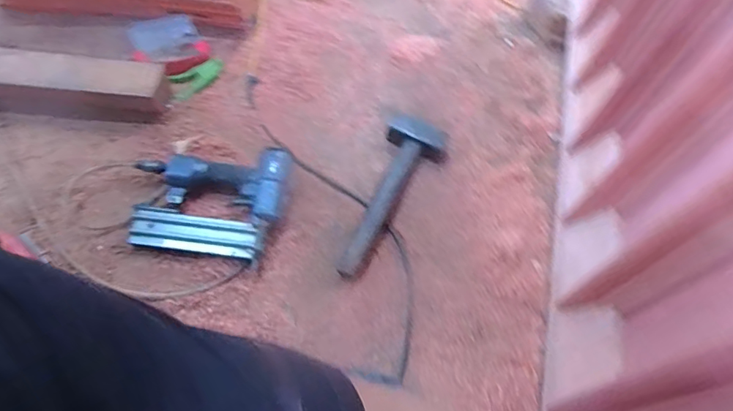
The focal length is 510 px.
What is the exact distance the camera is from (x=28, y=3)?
1.061m

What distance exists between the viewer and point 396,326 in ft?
2.584

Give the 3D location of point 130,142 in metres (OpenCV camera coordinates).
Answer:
(-0.438, -0.117, 0.942)

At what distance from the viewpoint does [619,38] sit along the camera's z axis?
2.658 feet

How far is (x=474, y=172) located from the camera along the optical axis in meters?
0.953

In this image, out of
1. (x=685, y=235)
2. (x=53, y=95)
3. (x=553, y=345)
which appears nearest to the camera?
(x=685, y=235)

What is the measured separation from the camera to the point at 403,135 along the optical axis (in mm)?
966

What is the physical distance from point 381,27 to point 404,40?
62 mm

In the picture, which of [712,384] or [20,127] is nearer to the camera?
[712,384]

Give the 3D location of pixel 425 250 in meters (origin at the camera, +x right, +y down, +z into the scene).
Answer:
(0.099, 0.076, 0.864)

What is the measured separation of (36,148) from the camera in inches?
36.72

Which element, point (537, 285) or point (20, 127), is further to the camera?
point (20, 127)

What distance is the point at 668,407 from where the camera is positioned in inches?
18.21

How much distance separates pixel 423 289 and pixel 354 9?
0.686 meters

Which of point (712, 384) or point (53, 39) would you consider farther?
point (53, 39)

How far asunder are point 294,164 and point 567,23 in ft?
2.170

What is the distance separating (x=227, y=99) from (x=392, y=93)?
0.331 metres

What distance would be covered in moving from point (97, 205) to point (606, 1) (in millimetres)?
957

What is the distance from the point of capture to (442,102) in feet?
3.423

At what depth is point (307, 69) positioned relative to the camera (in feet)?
3.455

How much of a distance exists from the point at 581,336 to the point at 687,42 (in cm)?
38.1

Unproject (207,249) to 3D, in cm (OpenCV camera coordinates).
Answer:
(-25.6, 7.0, 81.9)

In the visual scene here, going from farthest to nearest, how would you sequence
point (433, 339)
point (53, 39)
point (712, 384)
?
point (53, 39) > point (433, 339) > point (712, 384)
